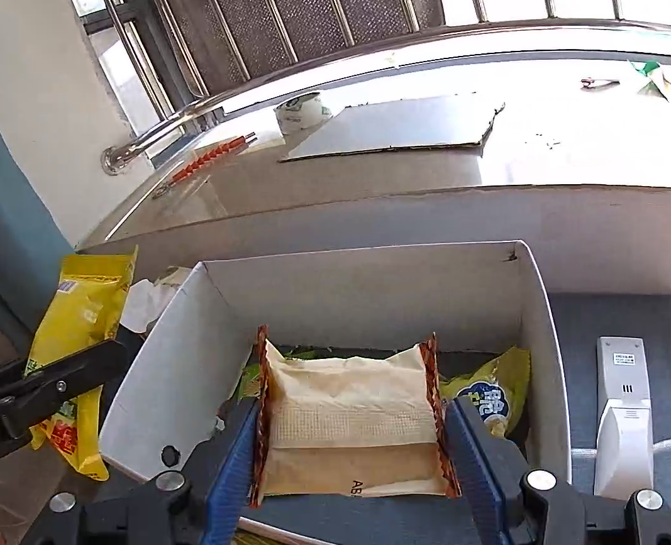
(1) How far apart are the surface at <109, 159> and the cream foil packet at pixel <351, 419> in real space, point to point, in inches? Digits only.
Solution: 32.9
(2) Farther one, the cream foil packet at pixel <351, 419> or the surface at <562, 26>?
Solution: surface at <562, 26>
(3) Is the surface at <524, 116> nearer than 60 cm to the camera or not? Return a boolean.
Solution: true
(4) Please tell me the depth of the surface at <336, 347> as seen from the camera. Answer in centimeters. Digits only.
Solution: 37.1
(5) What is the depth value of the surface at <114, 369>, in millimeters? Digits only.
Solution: 161
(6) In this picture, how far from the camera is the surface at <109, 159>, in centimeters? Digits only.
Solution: 71.3
